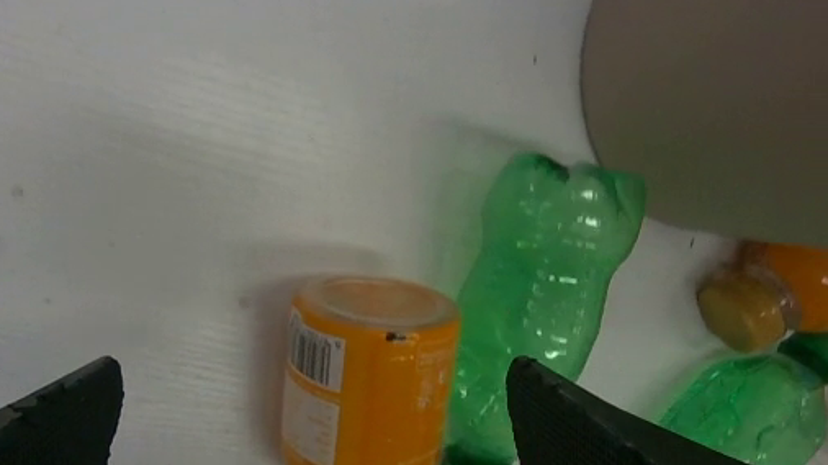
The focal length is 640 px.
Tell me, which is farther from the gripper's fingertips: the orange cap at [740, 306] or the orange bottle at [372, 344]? orange cap
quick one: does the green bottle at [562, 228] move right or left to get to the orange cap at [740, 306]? right
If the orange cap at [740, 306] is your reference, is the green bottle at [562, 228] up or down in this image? up
